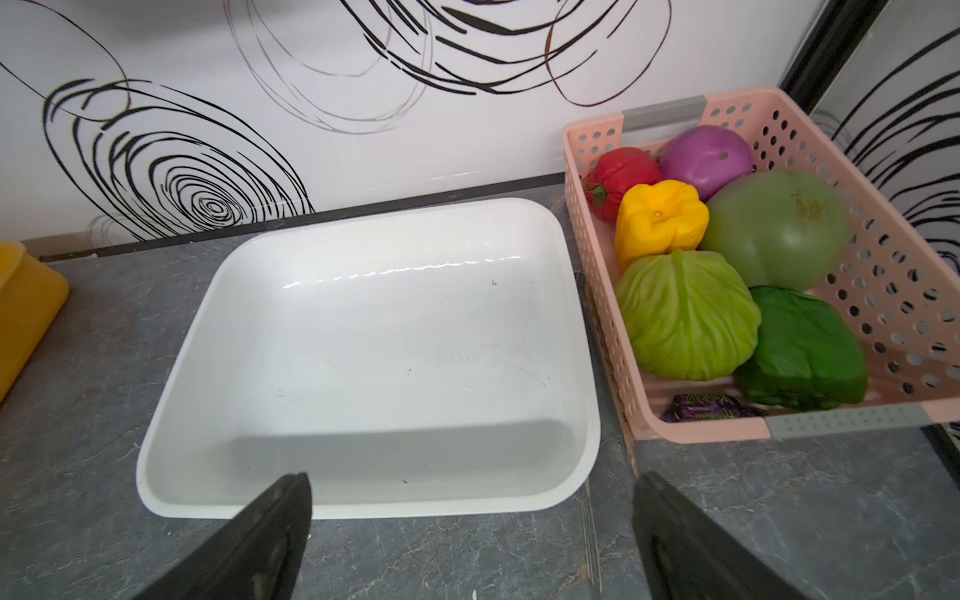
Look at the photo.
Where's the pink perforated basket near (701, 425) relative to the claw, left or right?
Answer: right
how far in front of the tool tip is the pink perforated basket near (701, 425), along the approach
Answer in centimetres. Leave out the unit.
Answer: 8.4
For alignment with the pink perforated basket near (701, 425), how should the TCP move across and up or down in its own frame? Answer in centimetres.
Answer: right 13.6, down 6.3
